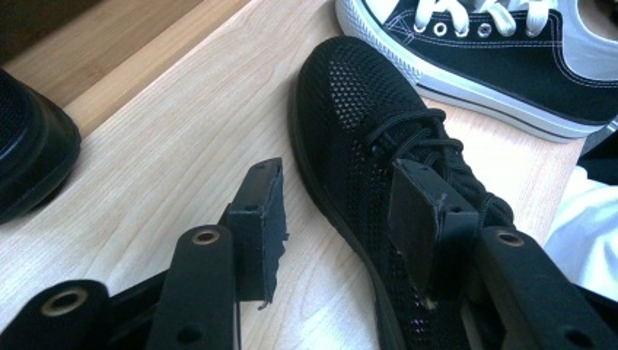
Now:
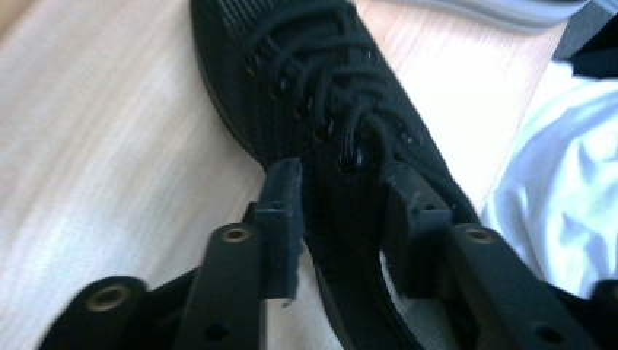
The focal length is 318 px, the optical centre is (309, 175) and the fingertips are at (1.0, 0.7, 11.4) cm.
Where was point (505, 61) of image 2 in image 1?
[538, 162]
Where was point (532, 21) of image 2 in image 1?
[560, 133]
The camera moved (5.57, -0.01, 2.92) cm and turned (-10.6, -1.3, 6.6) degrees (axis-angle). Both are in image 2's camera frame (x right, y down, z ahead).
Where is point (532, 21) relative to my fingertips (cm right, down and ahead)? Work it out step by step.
In image 1: (560, 133)
Lens distortion: small
Without the rotation = (560, 133) rotated by (10.6, 1.3, -6.6) degrees = (575, 38)
Disparity in x = 575 − 532 = 43 px
Pixels from centre = 575 − 309 = 266 px
Depth = (focal length × move right − pixels from centre × move ahead) ÷ disparity = (318 × 5.57 − 266 × 2.92) ÷ 43 = (1771.26 − 776.72) ÷ 43 = 994.54 ÷ 43 = 23.1 cm
Right of the camera ≈ 16.5 cm
Down from the camera ≈ -11.4 cm
Offset = (right, down, depth) − fingertips = (16.5, -11.4, 23.1) − (1.0, 0.7, 11.4) = (15.5, -12.1, 11.7) cm
Between the fingers? no
